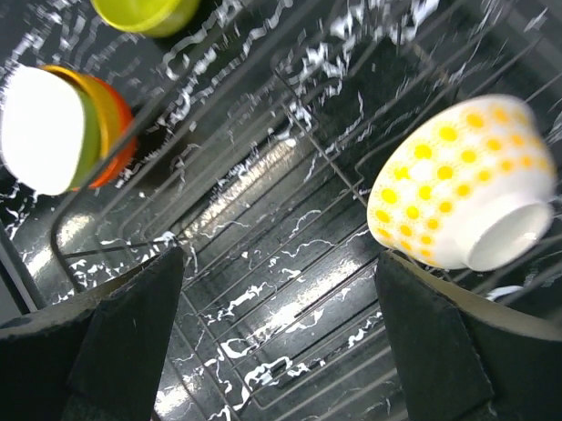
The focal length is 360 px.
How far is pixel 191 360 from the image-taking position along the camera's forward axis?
37.4cm

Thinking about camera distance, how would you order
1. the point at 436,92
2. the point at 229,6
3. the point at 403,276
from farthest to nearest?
the point at 229,6
the point at 436,92
the point at 403,276

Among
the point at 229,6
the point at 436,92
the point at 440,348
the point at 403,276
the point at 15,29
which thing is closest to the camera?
the point at 440,348

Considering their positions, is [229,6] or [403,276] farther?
[229,6]

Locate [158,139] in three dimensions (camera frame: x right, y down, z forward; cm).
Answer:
(-13.2, -7.6, 38.3)

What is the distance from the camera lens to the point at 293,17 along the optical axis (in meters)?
0.336

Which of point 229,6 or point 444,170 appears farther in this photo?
point 229,6

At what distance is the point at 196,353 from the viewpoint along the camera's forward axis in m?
0.373

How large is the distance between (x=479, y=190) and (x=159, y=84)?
330 millimetres

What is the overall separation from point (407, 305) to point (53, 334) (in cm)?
9.5

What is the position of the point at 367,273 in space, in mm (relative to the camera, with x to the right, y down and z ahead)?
(77, 56, 318)

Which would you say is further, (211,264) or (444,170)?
(211,264)

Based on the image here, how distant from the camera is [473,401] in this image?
0.075 m

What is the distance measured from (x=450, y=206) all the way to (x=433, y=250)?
32mm

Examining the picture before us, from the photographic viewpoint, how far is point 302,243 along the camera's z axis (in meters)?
0.336

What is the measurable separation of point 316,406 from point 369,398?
0.051m

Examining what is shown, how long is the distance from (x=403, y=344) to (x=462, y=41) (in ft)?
0.912

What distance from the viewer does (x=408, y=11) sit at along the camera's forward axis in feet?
1.001

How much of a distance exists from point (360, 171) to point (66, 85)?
0.847ft

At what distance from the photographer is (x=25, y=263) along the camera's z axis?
0.448 m

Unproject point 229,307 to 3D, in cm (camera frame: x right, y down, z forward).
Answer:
(-5.3, 9.9, 36.0)

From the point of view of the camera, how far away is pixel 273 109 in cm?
34.3

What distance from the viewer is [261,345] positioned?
347 millimetres
